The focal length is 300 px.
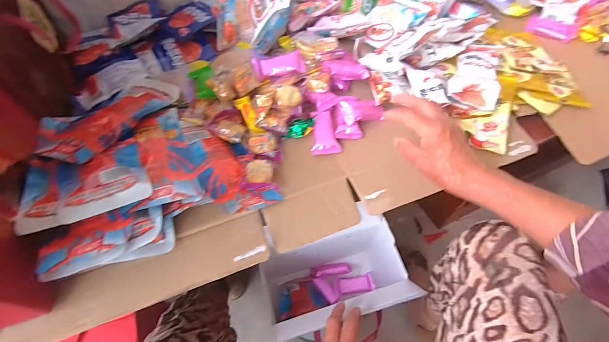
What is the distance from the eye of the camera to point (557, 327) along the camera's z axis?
0.341 metres

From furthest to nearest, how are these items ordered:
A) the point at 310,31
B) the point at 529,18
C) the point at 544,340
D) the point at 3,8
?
the point at 529,18 > the point at 310,31 > the point at 3,8 > the point at 544,340

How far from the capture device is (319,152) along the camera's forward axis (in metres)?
0.484

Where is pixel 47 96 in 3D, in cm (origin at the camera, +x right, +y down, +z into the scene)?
(-39.8, -11.5, 46.8)

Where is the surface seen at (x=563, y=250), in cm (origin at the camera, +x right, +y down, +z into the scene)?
(23.9, 7.4, 28.0)

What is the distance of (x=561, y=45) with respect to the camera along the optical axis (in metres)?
0.640

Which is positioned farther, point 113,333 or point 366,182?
point 113,333

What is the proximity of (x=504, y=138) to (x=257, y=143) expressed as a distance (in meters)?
0.400

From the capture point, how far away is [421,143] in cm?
37.8

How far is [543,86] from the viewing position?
0.537 meters

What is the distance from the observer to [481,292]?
379 mm

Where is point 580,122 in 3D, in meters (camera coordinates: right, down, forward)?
(0.499, -0.087, 0.548)

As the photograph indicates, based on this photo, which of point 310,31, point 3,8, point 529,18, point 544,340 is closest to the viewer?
point 544,340

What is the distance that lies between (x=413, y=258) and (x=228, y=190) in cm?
61.7

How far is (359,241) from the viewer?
2.525 ft

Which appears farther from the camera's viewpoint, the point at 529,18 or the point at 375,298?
the point at 529,18

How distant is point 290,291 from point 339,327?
0.976ft

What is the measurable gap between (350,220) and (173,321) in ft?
1.022

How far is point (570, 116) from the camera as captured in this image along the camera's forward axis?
1.782ft

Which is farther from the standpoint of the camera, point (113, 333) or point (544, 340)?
point (113, 333)

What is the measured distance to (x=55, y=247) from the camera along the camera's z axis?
350 millimetres

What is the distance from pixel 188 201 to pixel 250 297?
1.671ft

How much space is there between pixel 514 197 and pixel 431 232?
0.653 meters
